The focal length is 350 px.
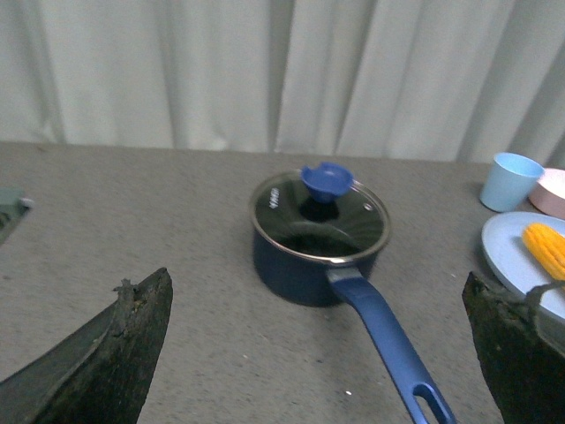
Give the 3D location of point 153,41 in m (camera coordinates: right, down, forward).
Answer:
(-0.211, -0.286, 0.570)

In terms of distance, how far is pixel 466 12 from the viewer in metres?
0.57

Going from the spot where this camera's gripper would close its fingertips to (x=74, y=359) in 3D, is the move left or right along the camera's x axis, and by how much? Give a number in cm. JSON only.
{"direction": "left", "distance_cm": 4.9}

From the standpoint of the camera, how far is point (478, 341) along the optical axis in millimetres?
92

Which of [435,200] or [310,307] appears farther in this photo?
[435,200]

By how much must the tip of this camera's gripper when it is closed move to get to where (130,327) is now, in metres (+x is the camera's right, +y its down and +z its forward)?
(-0.043, 0.005, -0.027)

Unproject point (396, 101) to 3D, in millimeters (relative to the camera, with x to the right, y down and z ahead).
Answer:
(214, -217, 655)

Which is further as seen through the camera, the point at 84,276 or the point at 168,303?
the point at 84,276

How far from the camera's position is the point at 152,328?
0.09 m

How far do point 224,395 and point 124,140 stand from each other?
0.53 m

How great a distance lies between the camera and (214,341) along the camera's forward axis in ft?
1.23

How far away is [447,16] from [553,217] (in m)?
0.37

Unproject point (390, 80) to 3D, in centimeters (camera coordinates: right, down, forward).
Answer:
(19.3, -24.3, 62.4)

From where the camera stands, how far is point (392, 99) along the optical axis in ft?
2.13

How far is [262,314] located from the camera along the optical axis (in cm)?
40.6

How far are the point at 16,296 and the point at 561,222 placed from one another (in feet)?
2.52

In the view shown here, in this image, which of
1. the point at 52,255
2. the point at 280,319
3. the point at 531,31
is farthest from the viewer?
the point at 531,31

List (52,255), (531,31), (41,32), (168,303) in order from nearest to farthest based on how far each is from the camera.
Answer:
(168,303), (52,255), (41,32), (531,31)

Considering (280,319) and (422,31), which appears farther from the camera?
(422,31)

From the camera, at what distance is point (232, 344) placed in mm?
374

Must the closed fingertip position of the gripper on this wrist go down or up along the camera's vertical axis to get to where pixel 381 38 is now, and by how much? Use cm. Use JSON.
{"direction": "up", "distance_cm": 31.2}

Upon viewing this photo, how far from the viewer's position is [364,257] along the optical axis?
37.3 centimetres

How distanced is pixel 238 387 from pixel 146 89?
0.52 m

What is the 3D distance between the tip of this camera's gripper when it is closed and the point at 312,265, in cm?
26.8

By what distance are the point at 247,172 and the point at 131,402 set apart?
0.58m

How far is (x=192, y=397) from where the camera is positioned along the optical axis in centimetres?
32.8

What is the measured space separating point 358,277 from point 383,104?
41.7 cm
